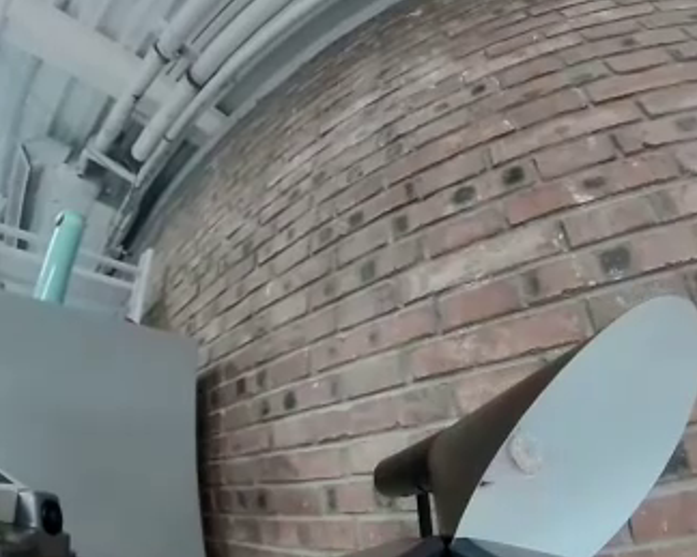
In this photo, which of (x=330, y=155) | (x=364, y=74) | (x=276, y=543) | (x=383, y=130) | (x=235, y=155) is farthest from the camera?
(x=235, y=155)

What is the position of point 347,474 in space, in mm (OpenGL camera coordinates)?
(-16, -280, -429)

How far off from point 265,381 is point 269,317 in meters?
0.129

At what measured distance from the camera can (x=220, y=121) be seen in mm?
1574

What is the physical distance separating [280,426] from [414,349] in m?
0.296

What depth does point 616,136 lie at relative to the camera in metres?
0.358

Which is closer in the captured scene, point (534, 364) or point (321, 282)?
point (534, 364)

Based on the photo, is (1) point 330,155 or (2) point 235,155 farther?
(2) point 235,155

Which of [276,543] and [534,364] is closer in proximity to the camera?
[534,364]

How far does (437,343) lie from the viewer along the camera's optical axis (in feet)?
1.352

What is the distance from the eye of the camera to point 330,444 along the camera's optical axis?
0.473m

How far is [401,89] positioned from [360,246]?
0.392 metres

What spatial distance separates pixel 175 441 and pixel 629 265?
2.618 feet

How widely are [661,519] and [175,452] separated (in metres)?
0.778

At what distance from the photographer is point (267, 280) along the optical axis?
0.733 m

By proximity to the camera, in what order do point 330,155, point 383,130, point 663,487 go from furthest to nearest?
point 330,155 > point 383,130 > point 663,487

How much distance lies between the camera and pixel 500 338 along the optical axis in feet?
1.173

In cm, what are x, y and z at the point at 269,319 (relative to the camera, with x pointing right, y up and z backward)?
(-15.8, -7.8, -68.0)

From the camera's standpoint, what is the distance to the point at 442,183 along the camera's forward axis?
51.7 cm

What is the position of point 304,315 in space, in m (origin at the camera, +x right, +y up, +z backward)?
(-0.080, -0.064, -0.612)

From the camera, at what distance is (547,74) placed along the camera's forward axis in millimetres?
481

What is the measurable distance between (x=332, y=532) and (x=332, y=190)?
0.624 metres

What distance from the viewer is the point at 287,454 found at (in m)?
0.525
